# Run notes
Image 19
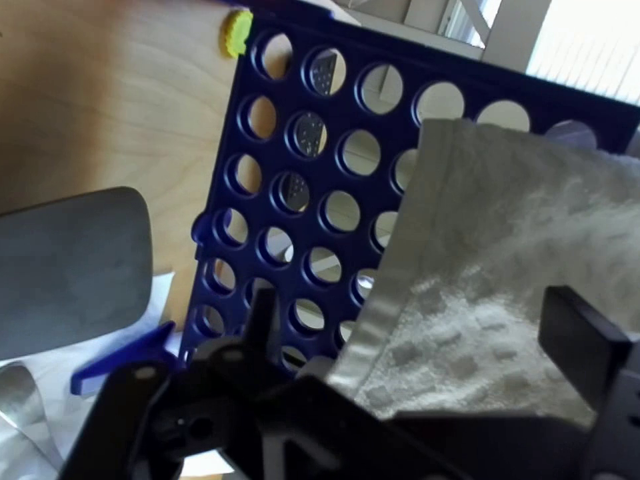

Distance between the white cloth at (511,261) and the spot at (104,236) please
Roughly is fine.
186mm
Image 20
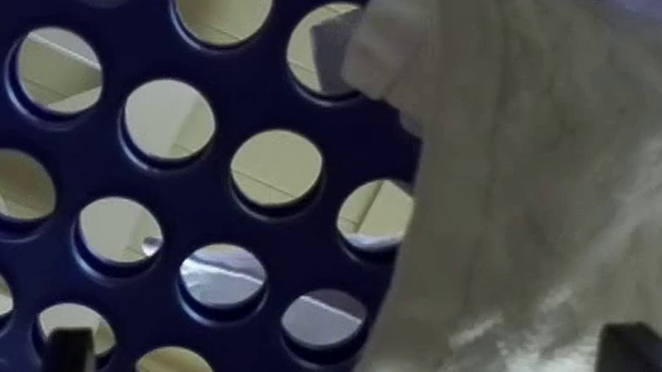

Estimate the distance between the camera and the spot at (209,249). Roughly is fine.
277mm
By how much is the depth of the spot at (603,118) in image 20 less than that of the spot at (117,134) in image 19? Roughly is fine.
87mm
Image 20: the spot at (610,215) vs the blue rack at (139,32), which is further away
The blue rack at (139,32)
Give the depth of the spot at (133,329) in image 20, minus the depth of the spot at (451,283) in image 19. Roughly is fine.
76mm
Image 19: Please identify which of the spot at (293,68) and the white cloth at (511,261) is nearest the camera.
The white cloth at (511,261)
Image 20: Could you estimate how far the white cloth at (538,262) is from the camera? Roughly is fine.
176mm
